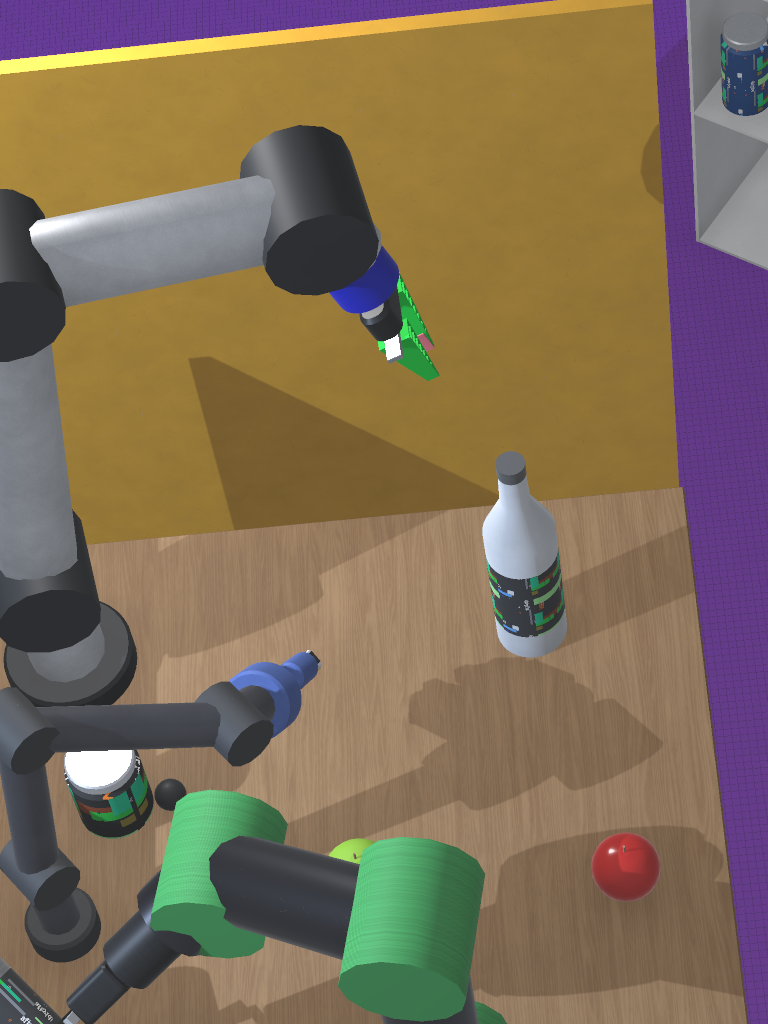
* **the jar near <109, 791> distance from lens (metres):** 3.00
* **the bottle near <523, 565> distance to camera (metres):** 3.01
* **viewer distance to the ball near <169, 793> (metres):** 3.07
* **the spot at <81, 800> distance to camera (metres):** 3.02
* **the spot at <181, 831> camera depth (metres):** 2.71
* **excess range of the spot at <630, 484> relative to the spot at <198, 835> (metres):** 1.06
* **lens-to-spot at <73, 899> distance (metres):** 2.96
